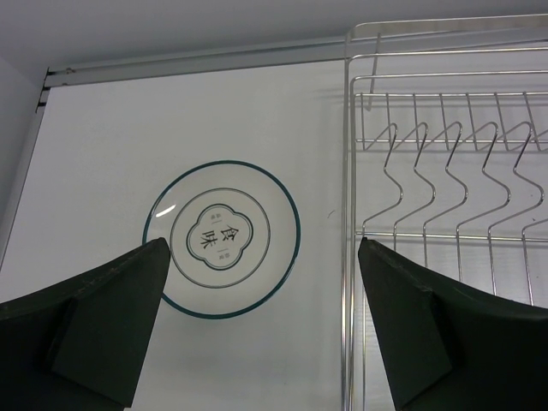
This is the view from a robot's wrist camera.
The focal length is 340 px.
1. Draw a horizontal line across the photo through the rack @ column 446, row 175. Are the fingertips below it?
Yes.
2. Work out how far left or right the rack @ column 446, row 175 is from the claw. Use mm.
Right by 201 mm.
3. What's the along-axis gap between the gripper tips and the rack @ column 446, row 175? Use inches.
7.4 in.
